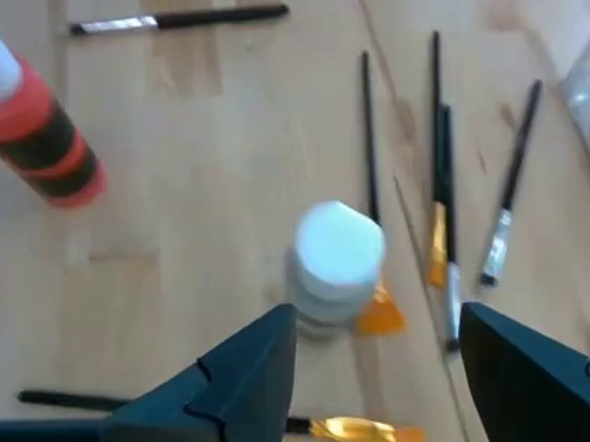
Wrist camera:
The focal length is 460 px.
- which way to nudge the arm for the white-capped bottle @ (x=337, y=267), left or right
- left
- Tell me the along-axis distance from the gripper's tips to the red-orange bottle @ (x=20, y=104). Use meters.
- 0.081 m
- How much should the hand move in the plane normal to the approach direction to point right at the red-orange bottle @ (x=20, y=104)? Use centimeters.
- 13.2 cm left and 4.7 cm up
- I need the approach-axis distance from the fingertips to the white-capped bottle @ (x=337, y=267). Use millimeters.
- 30 mm
